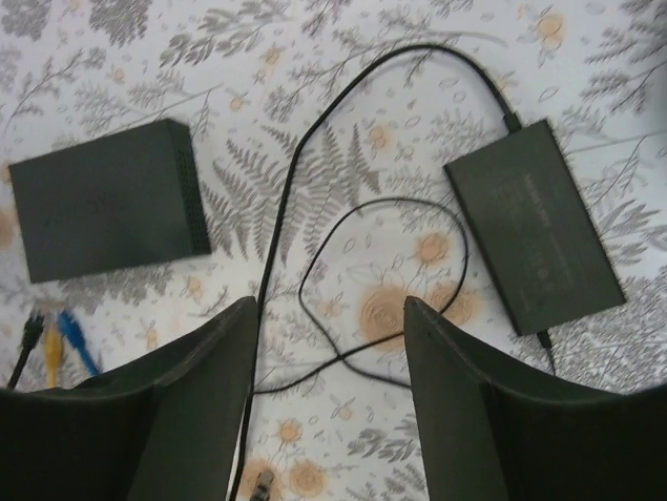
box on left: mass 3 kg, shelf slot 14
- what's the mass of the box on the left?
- The box on the left has a mass of 3 kg.
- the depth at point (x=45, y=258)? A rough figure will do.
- 33 centimeters
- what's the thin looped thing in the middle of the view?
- A cable
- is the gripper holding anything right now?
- No, nothing gripped
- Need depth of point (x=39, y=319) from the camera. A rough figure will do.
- 37 centimeters
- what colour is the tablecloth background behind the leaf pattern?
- The tablecloth background is white or off-white.
